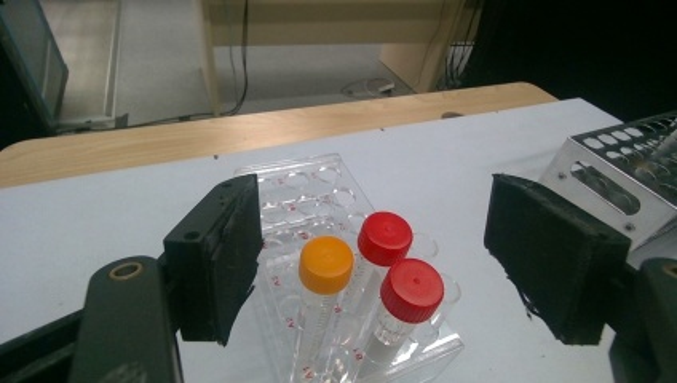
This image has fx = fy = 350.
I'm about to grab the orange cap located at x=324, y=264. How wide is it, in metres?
0.020 m
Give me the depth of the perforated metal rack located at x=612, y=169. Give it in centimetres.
29.9 cm
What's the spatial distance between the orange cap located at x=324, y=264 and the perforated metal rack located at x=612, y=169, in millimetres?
300 mm
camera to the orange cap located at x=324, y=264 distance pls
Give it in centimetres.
13.0 cm
